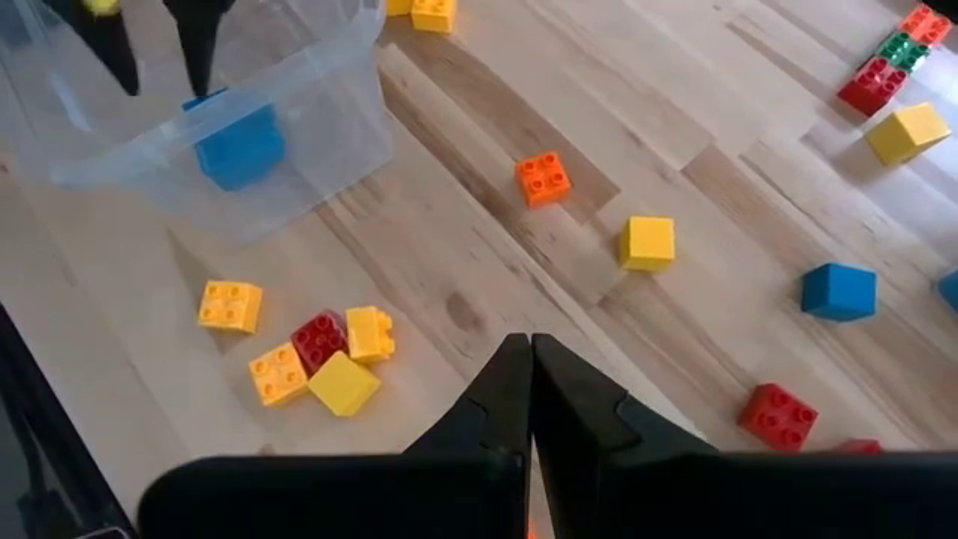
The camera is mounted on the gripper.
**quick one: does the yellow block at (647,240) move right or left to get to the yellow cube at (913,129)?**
right

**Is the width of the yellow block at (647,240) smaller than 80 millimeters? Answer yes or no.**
Yes

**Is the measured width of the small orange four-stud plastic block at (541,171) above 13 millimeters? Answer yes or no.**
Yes

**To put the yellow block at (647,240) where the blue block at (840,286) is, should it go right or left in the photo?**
right

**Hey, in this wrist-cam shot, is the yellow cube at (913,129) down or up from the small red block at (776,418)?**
up

